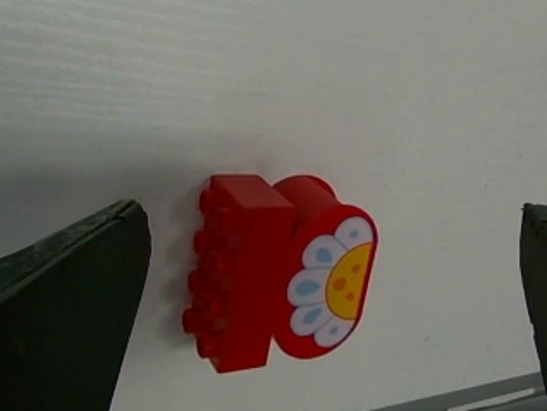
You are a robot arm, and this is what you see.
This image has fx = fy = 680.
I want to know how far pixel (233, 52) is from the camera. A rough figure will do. Maybe 23cm.
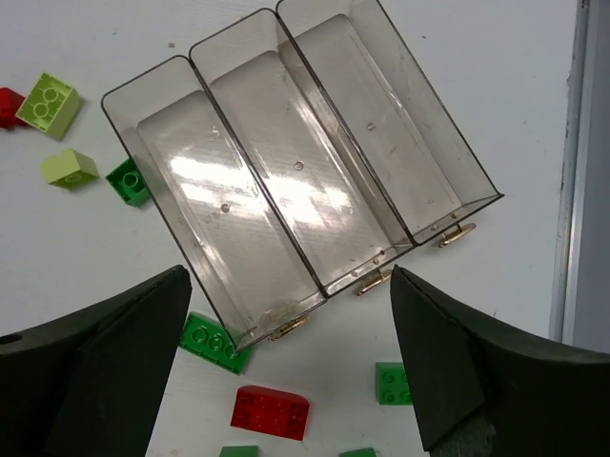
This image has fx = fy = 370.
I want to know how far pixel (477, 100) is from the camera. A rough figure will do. Maybe 36cm.
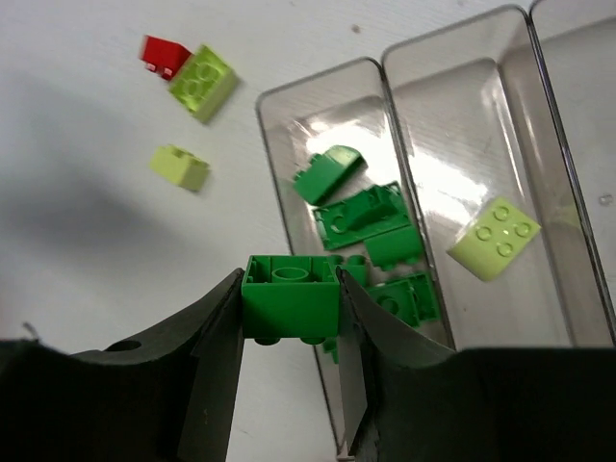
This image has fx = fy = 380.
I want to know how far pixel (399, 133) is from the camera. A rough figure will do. Maybe 22cm.
